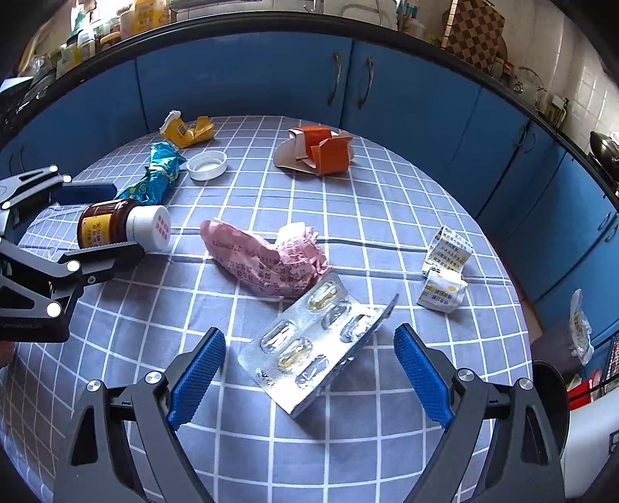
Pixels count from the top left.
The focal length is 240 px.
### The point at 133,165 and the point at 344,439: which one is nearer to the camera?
point at 344,439

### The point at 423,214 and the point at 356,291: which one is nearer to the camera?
point at 356,291

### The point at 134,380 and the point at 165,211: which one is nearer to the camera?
point at 134,380

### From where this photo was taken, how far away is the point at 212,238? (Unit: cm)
13

